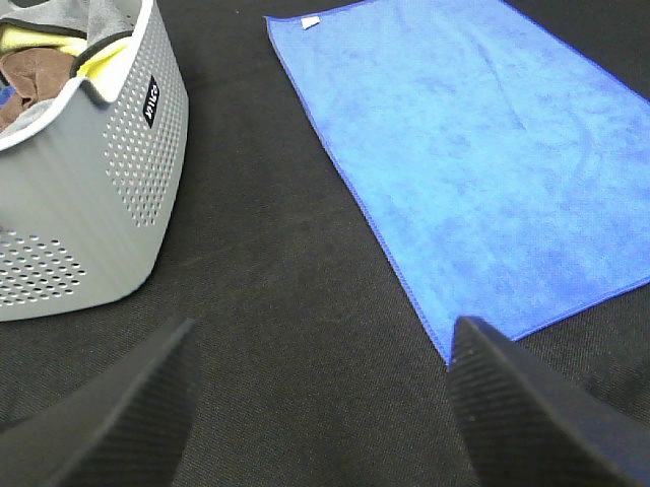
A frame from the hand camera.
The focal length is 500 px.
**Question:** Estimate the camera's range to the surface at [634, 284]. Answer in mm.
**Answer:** 402 mm

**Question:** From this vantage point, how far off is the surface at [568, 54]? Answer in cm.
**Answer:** 61.8 cm

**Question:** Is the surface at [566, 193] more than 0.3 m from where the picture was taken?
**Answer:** Yes

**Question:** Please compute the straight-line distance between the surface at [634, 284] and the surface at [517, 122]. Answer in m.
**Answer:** 0.218 m

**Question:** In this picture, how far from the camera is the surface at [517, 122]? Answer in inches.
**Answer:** 21.6 in

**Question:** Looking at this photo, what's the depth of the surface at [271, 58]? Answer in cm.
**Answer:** 69.6 cm

